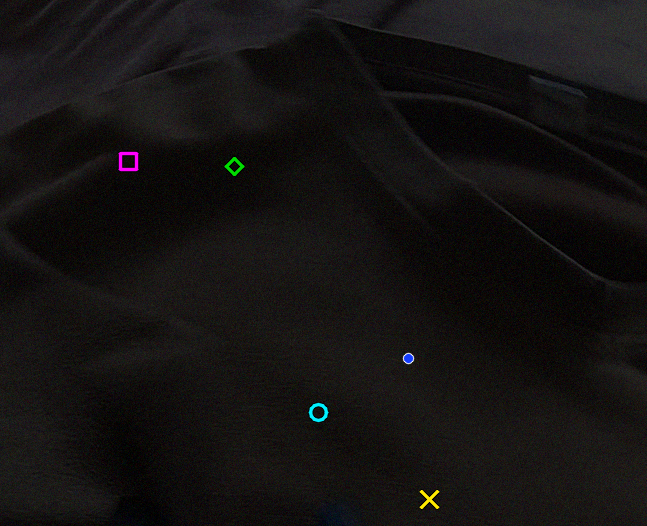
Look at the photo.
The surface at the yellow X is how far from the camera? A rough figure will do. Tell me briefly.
Somewhere near 11 cm.
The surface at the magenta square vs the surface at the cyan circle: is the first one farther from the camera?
Yes.
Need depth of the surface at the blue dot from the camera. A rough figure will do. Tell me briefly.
Approximately 13 cm.
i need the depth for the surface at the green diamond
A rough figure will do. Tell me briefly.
Approximately 17 cm.
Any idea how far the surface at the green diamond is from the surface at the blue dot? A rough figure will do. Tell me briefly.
Around 8 cm.
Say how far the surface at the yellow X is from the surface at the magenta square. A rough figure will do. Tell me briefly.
I'd say 12 cm.
